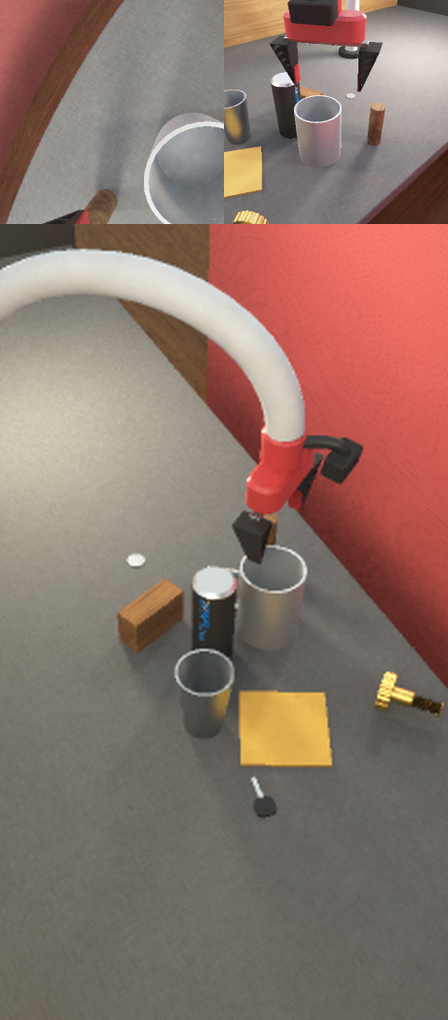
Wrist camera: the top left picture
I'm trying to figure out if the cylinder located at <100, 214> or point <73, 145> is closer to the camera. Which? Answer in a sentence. Pretty sure it's the cylinder located at <100, 214>.
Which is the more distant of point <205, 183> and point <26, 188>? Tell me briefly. Looks like point <26, 188>.
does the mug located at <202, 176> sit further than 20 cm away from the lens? yes
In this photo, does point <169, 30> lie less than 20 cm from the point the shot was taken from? no
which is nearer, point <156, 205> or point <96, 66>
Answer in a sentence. The closer one is point <156, 205>.
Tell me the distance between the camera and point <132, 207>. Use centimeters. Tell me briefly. About 27.8 cm.
